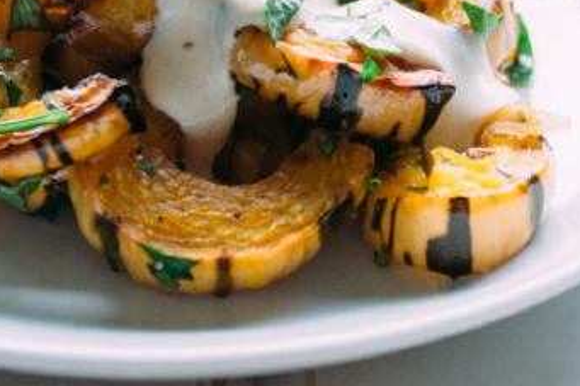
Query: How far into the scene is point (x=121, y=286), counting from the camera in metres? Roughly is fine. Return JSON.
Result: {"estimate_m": 0.40}
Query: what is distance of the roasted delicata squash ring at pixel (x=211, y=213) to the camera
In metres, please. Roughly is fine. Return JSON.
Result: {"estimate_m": 0.40}
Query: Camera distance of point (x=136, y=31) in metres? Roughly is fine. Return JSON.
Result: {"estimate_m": 0.41}
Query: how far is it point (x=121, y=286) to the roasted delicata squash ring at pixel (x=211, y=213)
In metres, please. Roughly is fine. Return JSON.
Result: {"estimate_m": 0.02}
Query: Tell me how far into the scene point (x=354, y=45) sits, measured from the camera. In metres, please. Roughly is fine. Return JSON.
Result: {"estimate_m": 0.42}
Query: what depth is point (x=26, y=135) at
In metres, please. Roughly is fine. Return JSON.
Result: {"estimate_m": 0.39}
